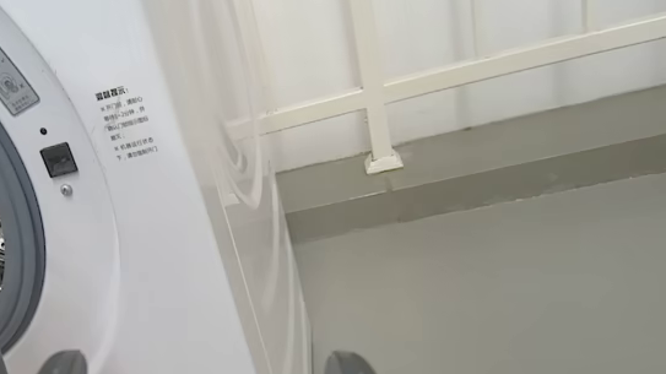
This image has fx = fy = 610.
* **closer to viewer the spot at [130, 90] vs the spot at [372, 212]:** spot at [130, 90]
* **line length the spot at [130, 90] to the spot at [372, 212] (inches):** 28.5
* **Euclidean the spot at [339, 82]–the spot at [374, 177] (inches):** 6.7
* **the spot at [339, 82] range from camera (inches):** 41.8
